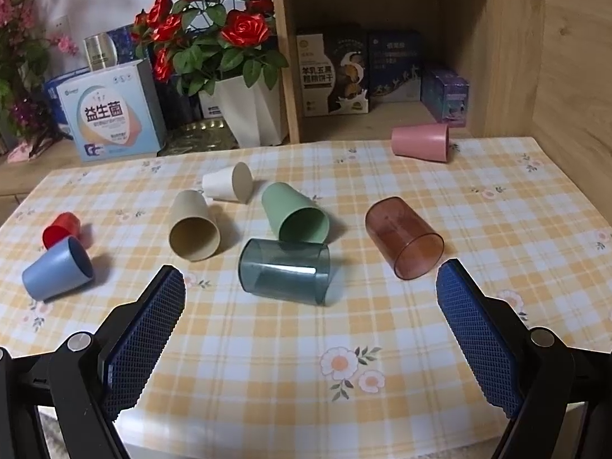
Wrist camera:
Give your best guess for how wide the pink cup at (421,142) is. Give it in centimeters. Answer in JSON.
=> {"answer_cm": 7}
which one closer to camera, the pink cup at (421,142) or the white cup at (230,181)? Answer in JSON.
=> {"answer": "white cup"}
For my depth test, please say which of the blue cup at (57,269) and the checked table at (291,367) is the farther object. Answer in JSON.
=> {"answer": "blue cup"}
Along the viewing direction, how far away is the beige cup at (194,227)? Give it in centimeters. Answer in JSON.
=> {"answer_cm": 48}
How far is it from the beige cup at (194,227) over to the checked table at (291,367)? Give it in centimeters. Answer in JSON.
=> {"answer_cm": 26}
